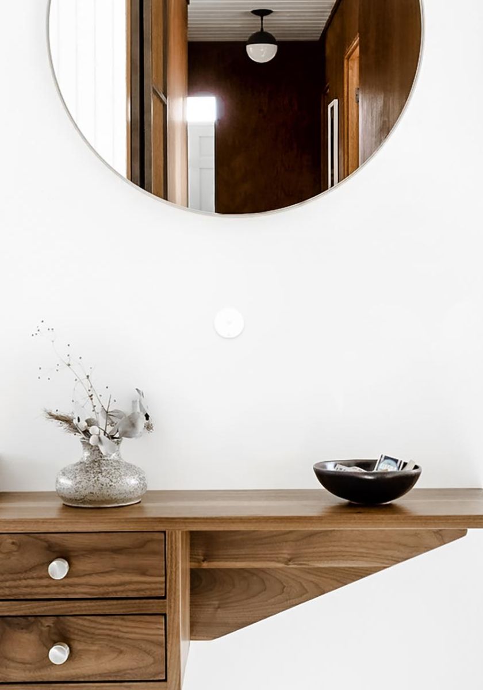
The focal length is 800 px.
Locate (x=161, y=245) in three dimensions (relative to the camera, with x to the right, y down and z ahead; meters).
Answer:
(-0.17, -0.21, 1.70)

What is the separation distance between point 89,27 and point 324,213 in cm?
62

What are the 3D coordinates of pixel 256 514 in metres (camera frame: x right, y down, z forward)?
(0.03, 0.30, 1.41)

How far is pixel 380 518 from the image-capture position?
4.53 ft

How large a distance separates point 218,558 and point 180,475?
22 centimetres

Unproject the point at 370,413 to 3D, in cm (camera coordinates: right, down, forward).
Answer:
(27, 14, 169)

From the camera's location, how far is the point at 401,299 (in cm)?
170

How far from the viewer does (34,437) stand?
170 cm

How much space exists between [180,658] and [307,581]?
0.35m

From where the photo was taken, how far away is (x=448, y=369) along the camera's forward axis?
169cm

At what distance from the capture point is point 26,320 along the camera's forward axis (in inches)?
66.9

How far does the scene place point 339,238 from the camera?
1.70 metres

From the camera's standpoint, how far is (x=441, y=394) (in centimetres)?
169

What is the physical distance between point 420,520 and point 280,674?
65cm

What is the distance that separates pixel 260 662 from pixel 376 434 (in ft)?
1.95

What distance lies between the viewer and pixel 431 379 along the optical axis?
1695 millimetres

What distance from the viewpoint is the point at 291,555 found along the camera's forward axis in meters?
1.52

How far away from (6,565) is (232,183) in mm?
871
